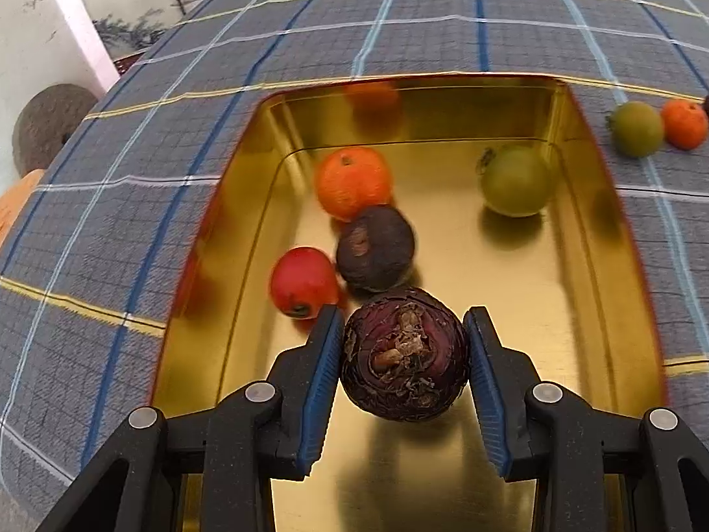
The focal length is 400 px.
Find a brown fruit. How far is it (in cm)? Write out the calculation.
Position in the image: (375, 248)
Edges: (335, 267), (414, 233)
Size in the image = √((414 − 335)² + (267 − 233)²) = 86 px
Physical size ≈ 3.8 cm
Depth = focal length × physical size / size in the image = 400 × 3.8 / 86 = 17.7 cm
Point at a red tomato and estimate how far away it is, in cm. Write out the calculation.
Position in the image: (304, 281)
Edges: (273, 302), (334, 266)
Size in the image = √((334 − 273)² + (302 − 266)²) = 71 px
Physical size ≈ 3.1 cm
Depth = focal length × physical size / size in the image = 400 × 3.1 / 71 = 17.5 cm
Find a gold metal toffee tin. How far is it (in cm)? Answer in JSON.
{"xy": [608, 293], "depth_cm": 15.4}
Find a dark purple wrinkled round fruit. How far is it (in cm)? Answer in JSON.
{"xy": [405, 362], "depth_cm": 9.2}
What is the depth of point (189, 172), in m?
0.260
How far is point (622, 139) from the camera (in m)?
0.211
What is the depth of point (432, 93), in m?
0.214
